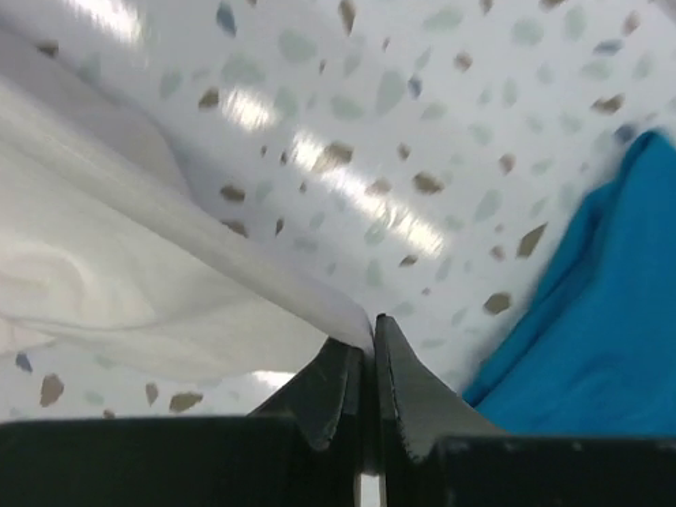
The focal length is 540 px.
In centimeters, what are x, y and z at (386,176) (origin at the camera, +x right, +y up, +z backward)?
(2.9, 4.5, -31.6)

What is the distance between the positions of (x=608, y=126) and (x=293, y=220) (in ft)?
0.67

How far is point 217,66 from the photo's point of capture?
29.4 cm

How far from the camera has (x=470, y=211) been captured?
0.33 metres

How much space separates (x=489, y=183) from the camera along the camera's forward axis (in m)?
0.32

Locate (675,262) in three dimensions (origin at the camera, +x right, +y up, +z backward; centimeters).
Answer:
(21.5, -0.6, -32.6)

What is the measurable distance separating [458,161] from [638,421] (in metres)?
0.21

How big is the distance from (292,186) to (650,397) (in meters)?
0.28

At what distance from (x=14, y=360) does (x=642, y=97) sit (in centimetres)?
40.7

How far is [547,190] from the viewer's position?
1.081ft

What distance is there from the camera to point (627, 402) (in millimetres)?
342

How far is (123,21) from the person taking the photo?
0.931 feet

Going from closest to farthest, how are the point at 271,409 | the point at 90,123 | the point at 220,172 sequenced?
1. the point at 271,409
2. the point at 90,123
3. the point at 220,172

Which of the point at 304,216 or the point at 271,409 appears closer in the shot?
the point at 271,409

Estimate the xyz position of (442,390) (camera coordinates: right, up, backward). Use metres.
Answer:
(0.018, -0.024, -0.091)

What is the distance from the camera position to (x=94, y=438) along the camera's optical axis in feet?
0.11

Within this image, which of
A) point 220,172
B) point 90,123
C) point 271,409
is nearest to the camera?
point 271,409

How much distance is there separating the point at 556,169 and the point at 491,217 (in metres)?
0.05

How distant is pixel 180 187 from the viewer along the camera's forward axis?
11.64 inches

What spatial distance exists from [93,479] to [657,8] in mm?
390

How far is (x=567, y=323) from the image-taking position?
1.002 feet

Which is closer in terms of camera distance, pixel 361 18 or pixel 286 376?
pixel 361 18

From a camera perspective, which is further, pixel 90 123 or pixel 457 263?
pixel 457 263
